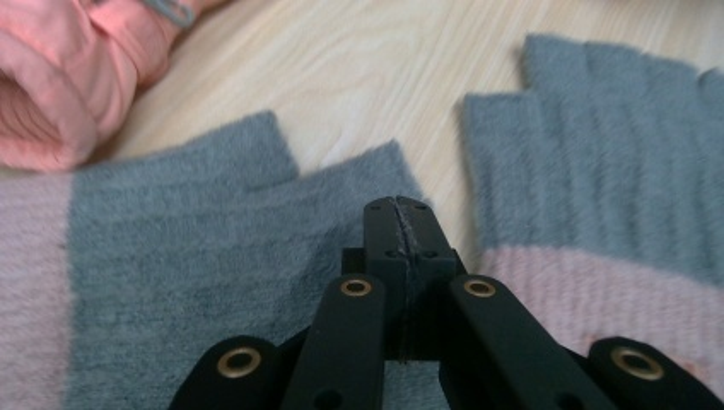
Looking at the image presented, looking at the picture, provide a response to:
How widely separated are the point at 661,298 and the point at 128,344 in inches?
6.61

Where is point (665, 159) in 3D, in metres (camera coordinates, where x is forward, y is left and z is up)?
(0.143, -0.118, 0.018)

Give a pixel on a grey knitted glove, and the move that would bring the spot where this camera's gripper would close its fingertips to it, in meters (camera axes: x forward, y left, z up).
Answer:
(195,257), offset (-0.012, 0.055, -0.007)

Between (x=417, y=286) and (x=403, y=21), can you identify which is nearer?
(x=417, y=286)

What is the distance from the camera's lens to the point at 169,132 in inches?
5.44

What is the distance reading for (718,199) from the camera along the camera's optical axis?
13.6cm

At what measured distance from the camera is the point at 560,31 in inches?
6.65

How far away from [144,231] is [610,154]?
163 millimetres

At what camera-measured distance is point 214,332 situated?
92mm

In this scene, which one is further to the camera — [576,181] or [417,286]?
[576,181]

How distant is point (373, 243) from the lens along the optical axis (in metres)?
0.083

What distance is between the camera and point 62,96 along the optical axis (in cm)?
10.0

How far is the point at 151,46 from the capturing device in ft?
0.423

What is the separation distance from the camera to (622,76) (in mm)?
157

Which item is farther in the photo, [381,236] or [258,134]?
[258,134]

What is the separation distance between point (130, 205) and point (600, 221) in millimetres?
153

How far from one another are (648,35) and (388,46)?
0.399 ft

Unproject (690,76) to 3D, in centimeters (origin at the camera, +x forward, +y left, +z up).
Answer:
(16.1, -14.4, 5.7)
